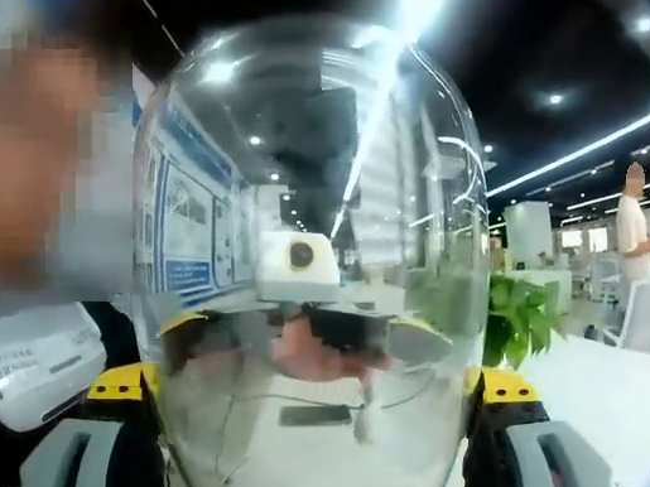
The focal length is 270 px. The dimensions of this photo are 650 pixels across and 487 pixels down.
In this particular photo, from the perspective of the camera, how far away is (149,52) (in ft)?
4.39

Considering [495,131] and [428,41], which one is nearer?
[428,41]

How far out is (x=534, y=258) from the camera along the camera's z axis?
4.17m

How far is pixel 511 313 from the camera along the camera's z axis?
416mm

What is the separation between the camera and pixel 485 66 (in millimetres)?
1731

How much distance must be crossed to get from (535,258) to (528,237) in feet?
1.46

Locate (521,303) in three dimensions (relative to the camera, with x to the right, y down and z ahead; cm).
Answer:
(40.8, 12.4, 43.1)

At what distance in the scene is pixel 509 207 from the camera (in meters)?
4.55

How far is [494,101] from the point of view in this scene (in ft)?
7.10

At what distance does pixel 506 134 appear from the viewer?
2635 millimetres

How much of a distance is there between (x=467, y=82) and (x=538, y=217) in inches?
148.39

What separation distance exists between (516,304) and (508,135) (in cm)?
334.1

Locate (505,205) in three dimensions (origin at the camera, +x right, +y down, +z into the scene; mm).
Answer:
(3741, -776, 4561)

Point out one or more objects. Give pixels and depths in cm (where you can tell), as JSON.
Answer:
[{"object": "white worktop", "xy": [616, 398]}, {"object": "cover", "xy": [314, 157]}, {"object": "green leafy plant", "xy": [509, 316], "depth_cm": 41.4}]

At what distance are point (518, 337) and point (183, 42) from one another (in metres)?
2.71

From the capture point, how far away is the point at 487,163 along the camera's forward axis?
131.26 inches
